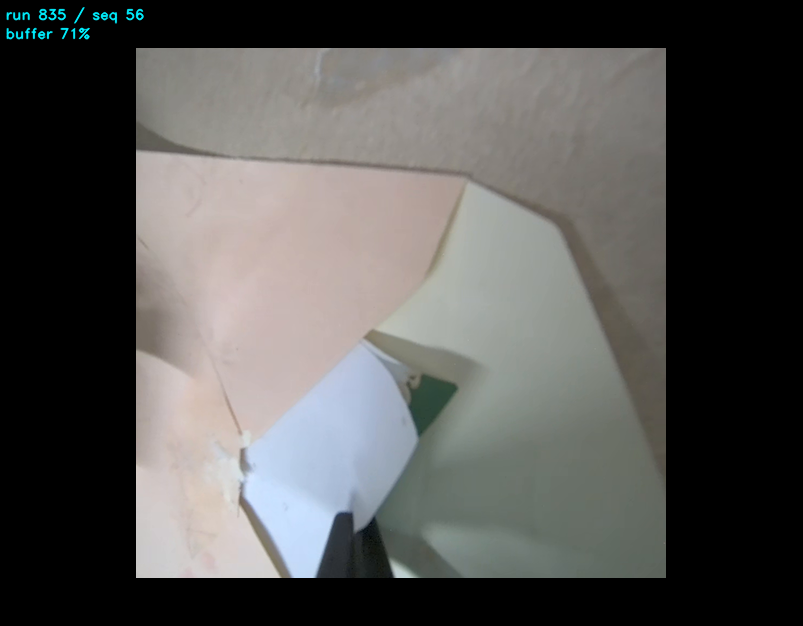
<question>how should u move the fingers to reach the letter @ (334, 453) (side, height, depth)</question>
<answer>0.4 centimeters left; 2.0 centimeters up; 0.8 centimeters forward</answer>
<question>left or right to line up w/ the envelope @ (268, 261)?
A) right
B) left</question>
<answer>B</answer>
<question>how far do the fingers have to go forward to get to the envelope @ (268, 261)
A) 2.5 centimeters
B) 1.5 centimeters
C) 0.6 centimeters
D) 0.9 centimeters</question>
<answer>A</answer>
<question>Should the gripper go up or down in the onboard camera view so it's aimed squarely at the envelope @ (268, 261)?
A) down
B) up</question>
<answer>B</answer>
